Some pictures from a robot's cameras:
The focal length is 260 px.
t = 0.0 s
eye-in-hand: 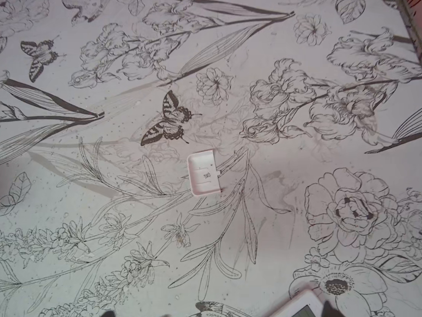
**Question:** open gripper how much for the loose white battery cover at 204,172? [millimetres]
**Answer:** 36

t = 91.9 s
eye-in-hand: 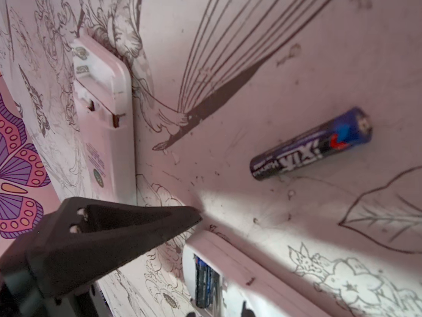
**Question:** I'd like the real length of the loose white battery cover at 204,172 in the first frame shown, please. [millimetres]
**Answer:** 54

